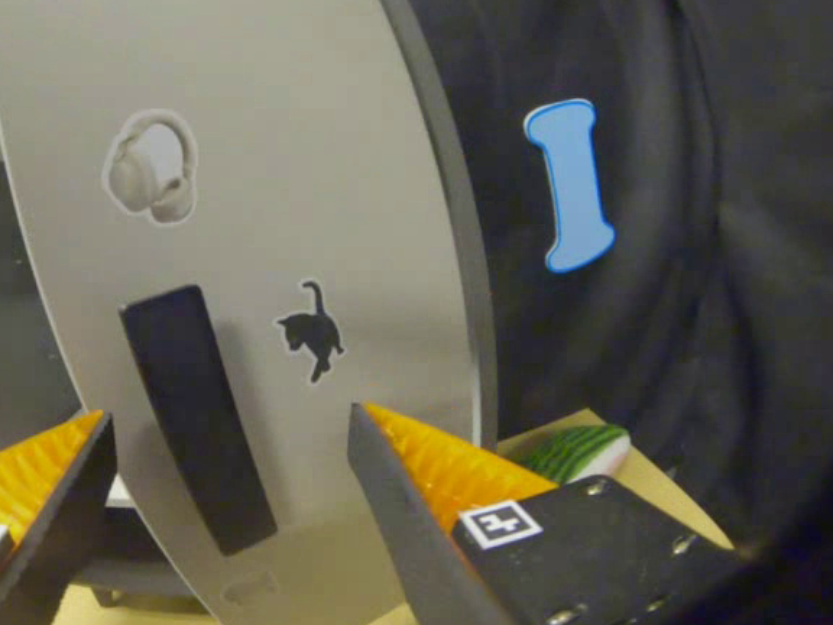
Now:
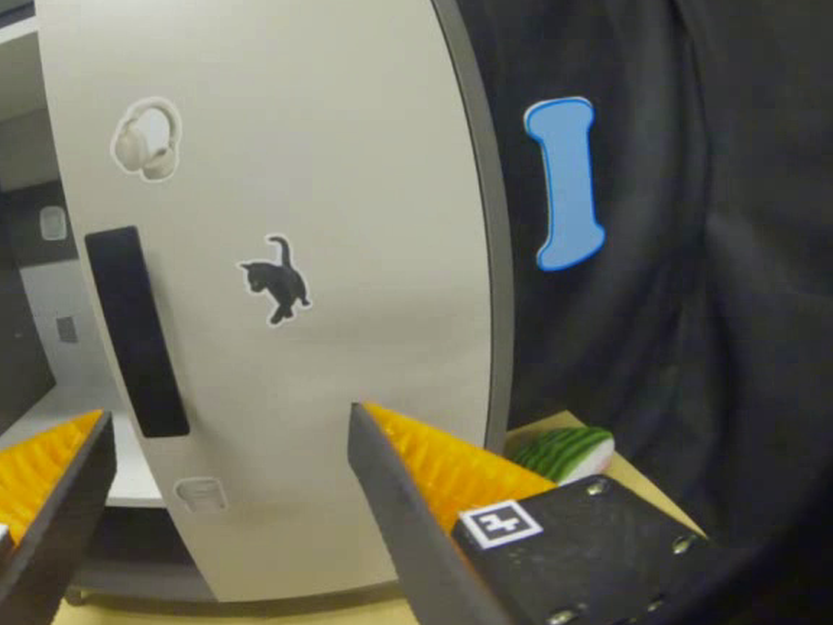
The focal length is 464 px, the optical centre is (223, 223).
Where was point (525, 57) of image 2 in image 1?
[522, 62]
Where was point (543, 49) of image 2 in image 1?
[539, 53]
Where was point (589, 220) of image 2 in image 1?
[597, 220]
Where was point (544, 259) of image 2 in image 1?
[553, 262]
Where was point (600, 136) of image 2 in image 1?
[603, 136]
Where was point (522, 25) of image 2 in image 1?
[518, 31]
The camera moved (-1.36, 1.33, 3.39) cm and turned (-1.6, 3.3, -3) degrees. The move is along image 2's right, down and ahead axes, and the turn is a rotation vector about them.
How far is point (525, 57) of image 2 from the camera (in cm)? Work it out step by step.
Same point in image 1: (522, 62)
Lens distortion: too large to triangulate
Estimated depth ≈ 54.7 cm
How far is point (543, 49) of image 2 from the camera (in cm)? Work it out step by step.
Same point in image 1: (539, 53)
Lens distortion: too large to triangulate
Estimated depth ≈ 54.0 cm
